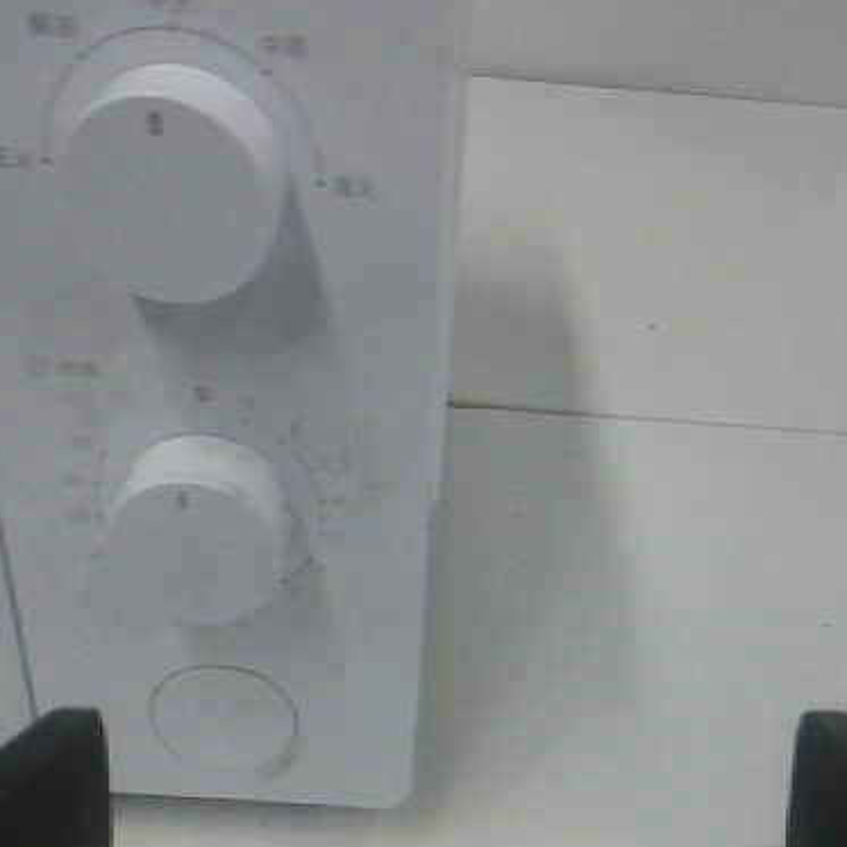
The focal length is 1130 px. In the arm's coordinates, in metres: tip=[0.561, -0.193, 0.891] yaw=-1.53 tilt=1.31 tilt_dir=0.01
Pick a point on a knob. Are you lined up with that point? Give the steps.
Knob: pixel (173, 178)
Going straight down, the gripper lands: below the picture
Error right in the picture ≈ -0.049 m
Error up in the picture ≈ 0.106 m
Picture right, in the arm's axes = (cos(yaw), sin(yaw)) = (cos(-1.53), sin(-1.53)) = (0.041, -0.999)
Picture up, in the arm's axes = (-sin(yaw), cos(yaw)) = (0.999, 0.041)
Move = error right × picture right + error up × picture up = -0.049 × (0.041, -0.999) + 0.106 × (0.999, 0.041) = (0.104, 0.053) m
Target = tip + move = (0.561, -0.193) + (0.104, 0.053) = (0.665, -0.140) m
Length of the move = √(0.104² + 0.053²) = 0.117 m
Lined up (within 0.02 m)? 0.117 ≥ 0.02, so no
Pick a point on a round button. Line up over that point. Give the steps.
Round button: pixel (230, 718)
Going straight down, the gripper lands: below the picture
Error right in the picture ≈ -0.040 m
Error up in the picture ≈ 0.116 m
Picture right, in the arm's axes = (cos(yaw), sin(yaw)) = (cos(-1.53), sin(-1.53)) = (0.041, -0.999)
Picture up, in the arm's axes = (-sin(yaw), cos(yaw)) = (0.999, 0.041)
Move = error right × picture right + error up × picture up = -0.040 × (0.041, -0.999) + 0.116 × (0.999, 0.041) = (0.114, 0.045) m
Target = tip + move = (0.561, -0.193) + (0.114, 0.045) = (0.675, -0.148) m
Length of the move = √(0.114² + 0.045²) = 0.123 m
Lined up already (within 0.02 m)? 0.123 ≥ 0.02, so no
